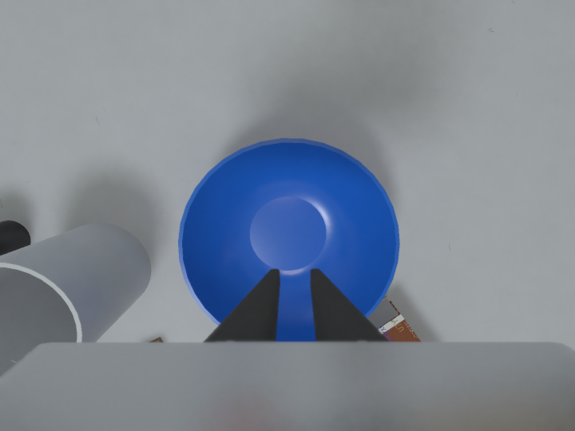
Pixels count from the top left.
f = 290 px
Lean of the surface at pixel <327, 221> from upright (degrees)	81 degrees
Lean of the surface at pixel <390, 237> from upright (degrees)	22 degrees
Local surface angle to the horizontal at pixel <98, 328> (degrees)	89 degrees
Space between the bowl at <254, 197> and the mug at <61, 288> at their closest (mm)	50 mm
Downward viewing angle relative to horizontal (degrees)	78 degrees
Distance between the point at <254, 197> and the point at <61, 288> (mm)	151 mm
